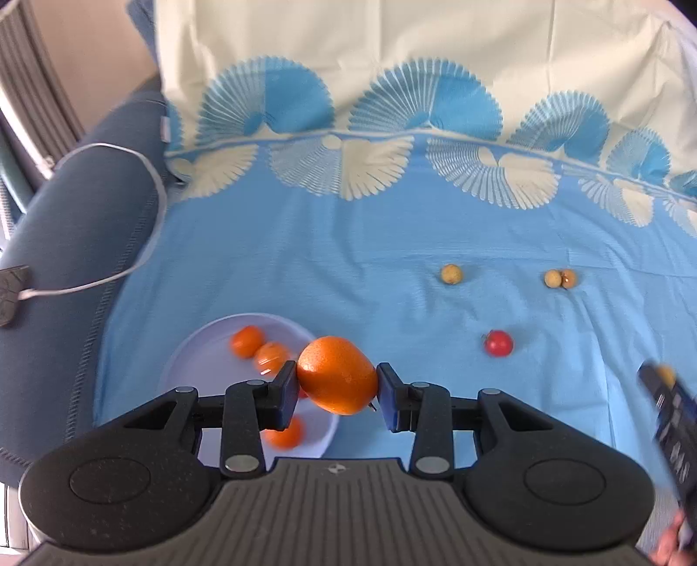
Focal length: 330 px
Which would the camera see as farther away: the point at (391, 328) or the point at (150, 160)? the point at (150, 160)
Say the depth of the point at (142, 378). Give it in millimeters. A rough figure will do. roughly 337 millimetres
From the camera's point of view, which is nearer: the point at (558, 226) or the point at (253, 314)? the point at (253, 314)
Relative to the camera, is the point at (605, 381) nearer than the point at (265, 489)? no
